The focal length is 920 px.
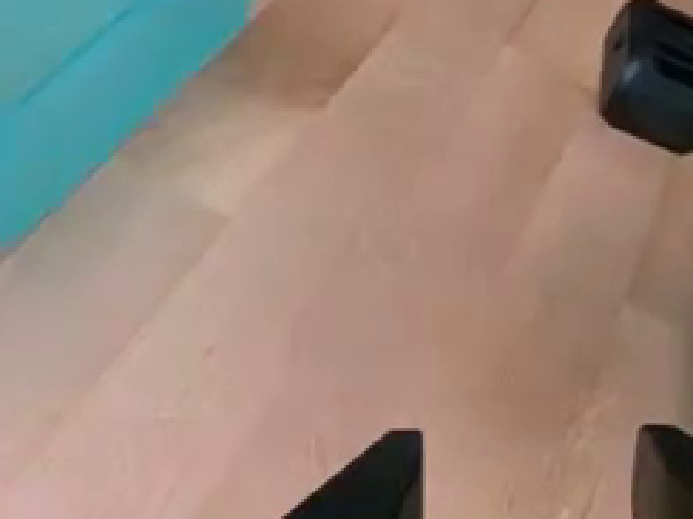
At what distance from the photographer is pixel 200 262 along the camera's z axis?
0.317 m

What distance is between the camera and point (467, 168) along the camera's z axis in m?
0.378

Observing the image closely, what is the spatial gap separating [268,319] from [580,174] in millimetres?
163

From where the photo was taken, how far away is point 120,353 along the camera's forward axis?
28.7cm

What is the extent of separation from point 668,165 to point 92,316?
264mm

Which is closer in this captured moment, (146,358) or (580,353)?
(146,358)

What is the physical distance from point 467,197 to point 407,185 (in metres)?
0.025

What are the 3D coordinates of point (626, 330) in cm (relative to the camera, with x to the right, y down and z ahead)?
(10.8, 2.7, 34.4)

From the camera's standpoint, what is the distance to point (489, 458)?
0.294 m

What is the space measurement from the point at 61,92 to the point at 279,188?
0.099 meters

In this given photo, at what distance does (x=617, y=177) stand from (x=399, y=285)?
130 millimetres

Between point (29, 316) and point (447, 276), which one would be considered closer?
point (29, 316)

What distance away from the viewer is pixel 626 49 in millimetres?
270

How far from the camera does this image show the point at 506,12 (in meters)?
0.456

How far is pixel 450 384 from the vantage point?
30.9 cm

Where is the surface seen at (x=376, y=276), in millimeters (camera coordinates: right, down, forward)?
(11, 6, 330)

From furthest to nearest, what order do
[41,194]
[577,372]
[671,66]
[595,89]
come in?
[595,89] → [577,372] → [41,194] → [671,66]

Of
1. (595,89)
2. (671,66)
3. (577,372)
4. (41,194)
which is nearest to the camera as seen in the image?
(671,66)

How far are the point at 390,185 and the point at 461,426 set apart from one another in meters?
0.106

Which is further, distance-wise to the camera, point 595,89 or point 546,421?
point 595,89

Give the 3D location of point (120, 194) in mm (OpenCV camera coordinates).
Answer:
(-76, -22, 326)

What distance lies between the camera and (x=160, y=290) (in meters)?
0.305

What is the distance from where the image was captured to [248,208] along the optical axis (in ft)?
1.102
